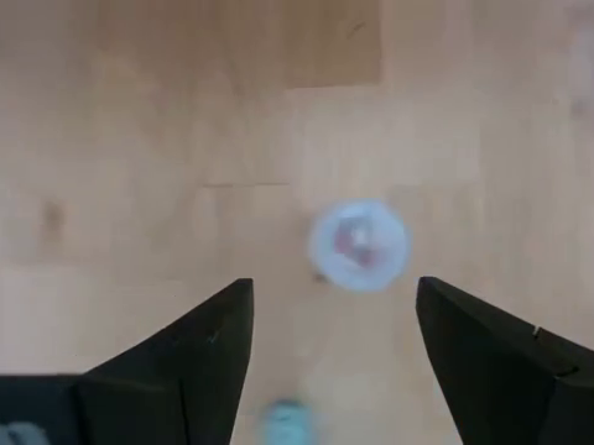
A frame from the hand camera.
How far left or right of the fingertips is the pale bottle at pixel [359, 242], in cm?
Best guess: 2.0 cm to the right.
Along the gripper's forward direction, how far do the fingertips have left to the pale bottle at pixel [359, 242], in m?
That'd be 0.078 m.
